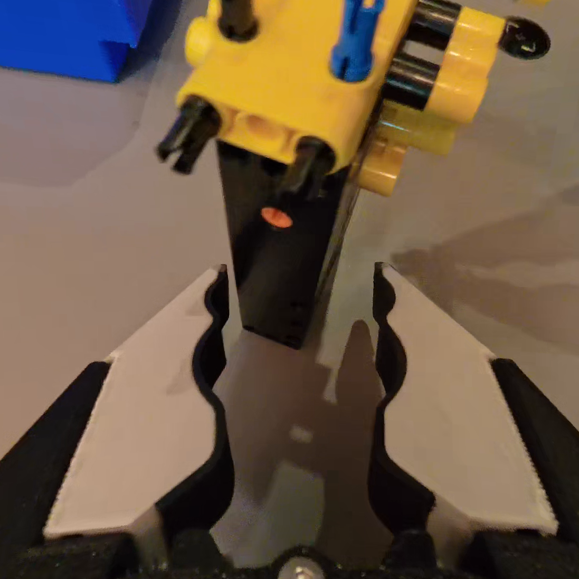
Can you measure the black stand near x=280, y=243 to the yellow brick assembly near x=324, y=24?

4.7 centimeters

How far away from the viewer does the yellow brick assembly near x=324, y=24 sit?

6.0 centimeters

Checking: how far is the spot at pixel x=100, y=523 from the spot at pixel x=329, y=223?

6.5 centimeters

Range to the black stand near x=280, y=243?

9.9 centimeters

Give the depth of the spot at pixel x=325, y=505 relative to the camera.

14.3 centimeters

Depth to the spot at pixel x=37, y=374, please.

15.7 centimeters

